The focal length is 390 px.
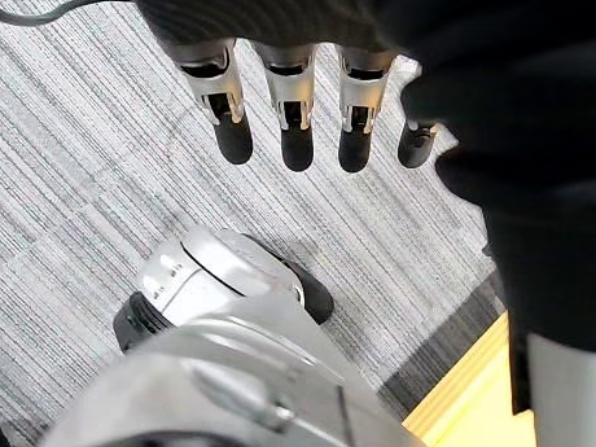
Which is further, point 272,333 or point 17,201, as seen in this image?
point 17,201

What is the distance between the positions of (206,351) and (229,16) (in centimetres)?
11.2

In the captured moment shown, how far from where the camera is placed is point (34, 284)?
54.5 centimetres

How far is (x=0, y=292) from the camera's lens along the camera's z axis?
0.538 metres

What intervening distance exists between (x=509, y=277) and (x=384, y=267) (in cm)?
58.1

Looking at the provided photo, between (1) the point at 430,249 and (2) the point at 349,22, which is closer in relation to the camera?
(2) the point at 349,22

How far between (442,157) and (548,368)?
3.8 cm

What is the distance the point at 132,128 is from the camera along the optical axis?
0.569 meters

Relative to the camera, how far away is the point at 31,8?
557mm

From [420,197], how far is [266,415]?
22.74 inches

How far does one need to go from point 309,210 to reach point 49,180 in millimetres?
347

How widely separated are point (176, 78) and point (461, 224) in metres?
0.508

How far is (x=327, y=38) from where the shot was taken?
0.301 feet

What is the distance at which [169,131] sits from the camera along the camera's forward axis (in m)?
0.578

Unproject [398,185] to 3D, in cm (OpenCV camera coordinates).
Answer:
(16.8, -6.3, 63.9)

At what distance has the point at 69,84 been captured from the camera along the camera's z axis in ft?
1.830

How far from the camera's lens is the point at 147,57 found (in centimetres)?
57.7

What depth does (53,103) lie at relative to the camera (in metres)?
0.554

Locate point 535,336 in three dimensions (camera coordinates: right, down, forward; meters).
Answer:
(0.038, 0.018, 0.060)

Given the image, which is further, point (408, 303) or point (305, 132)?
point (408, 303)

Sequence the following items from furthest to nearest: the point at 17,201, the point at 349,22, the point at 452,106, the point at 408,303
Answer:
1. the point at 408,303
2. the point at 17,201
3. the point at 349,22
4. the point at 452,106

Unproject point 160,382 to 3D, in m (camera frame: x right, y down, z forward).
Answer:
(-0.042, 0.049, 0.126)

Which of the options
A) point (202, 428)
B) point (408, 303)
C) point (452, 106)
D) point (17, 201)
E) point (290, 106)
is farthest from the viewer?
point (408, 303)
